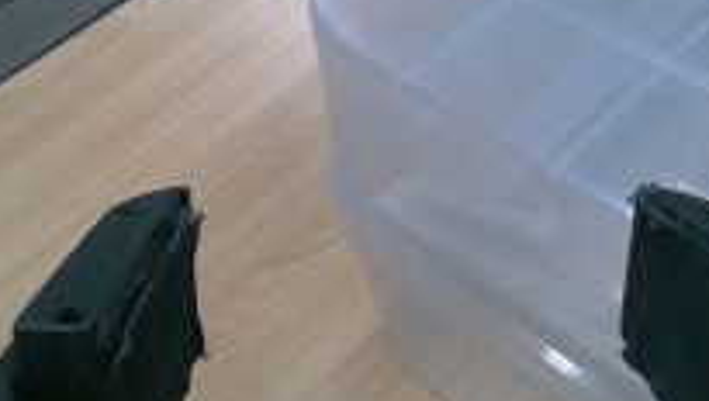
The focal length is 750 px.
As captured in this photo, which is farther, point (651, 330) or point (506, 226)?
point (506, 226)

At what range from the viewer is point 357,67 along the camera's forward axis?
0.202m

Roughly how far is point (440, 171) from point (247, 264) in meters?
0.179

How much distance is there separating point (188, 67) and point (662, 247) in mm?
400

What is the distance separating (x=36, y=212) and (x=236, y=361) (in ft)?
0.497

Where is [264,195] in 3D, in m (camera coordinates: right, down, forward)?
(-0.047, -0.003, 0.390)

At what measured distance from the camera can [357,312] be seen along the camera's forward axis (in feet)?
1.119

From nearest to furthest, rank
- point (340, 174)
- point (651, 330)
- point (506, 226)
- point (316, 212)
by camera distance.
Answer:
point (651, 330) < point (506, 226) < point (340, 174) < point (316, 212)

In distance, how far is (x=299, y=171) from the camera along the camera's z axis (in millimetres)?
397

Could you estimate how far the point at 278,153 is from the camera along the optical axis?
1.328 ft

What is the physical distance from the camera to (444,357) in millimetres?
280

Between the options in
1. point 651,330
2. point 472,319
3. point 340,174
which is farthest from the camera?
point 340,174

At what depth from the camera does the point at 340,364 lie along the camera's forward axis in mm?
327

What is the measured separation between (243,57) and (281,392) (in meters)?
0.219

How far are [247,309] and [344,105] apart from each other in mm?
161

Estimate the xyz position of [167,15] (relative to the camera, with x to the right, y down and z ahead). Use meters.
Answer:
(-0.123, -0.122, 0.490)

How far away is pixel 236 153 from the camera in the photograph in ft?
1.340

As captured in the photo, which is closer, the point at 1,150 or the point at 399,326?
the point at 399,326

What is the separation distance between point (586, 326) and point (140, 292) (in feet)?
0.458

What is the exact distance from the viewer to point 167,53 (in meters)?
0.467

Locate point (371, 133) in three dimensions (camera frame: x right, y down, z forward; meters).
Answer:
(0.005, -0.019, 0.217)

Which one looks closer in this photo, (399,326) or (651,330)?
(651,330)

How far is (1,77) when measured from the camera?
1.408 meters
